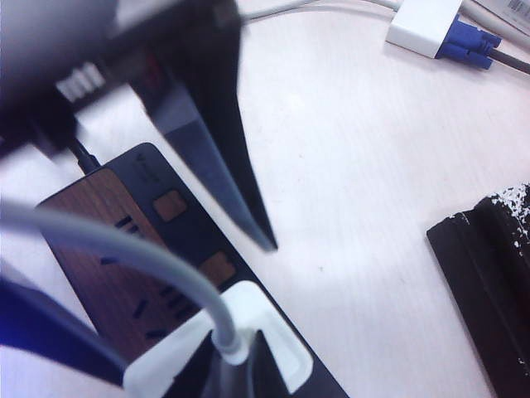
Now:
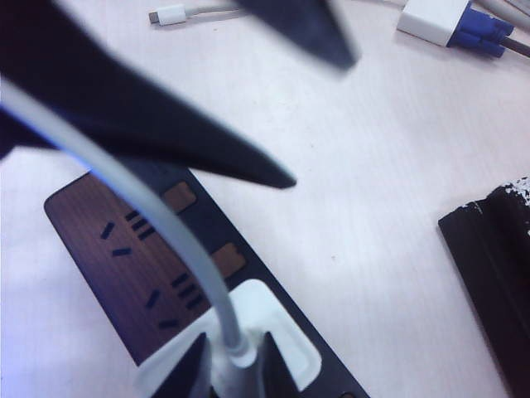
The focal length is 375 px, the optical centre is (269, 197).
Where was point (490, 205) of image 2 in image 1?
[477, 215]
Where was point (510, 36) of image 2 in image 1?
[497, 48]
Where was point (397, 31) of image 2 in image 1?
[385, 42]
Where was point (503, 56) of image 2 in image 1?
[491, 68]
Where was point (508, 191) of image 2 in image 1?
[494, 201]
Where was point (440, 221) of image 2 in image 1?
[428, 232]
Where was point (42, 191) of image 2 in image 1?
[33, 199]
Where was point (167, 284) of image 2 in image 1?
[156, 294]
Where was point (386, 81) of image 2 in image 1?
[376, 93]
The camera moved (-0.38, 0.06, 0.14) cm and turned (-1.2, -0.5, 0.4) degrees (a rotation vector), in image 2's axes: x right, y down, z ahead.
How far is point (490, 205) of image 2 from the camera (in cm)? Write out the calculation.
Same point in image 1: (477, 215)
Lens distortion: small
Corrected for the turn = (477, 215) rotated by (1.2, 0.5, -0.4) degrees = (481, 206)
Disparity in x = 481 − 490 = -9 px, too small to triangulate
Depth ≈ 18.4 cm
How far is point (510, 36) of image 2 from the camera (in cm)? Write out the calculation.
Same point in image 1: (497, 48)
Lens distortion: small
Corrected for the turn = (497, 48) rotated by (1.2, 0.5, -0.4) degrees = (502, 36)
Disparity in x = 502 − 510 = -8 px, too small to triangulate
Depth ≈ 25.0 cm
